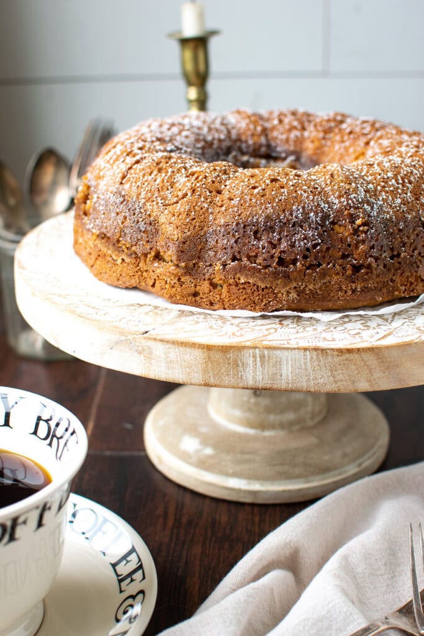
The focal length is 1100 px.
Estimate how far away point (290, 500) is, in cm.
75.5
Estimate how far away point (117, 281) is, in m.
0.728
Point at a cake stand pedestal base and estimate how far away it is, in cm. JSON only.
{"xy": [264, 441], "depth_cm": 79.4}
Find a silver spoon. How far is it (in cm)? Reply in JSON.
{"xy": [48, 184], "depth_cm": 104.2}
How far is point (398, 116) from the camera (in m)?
1.214
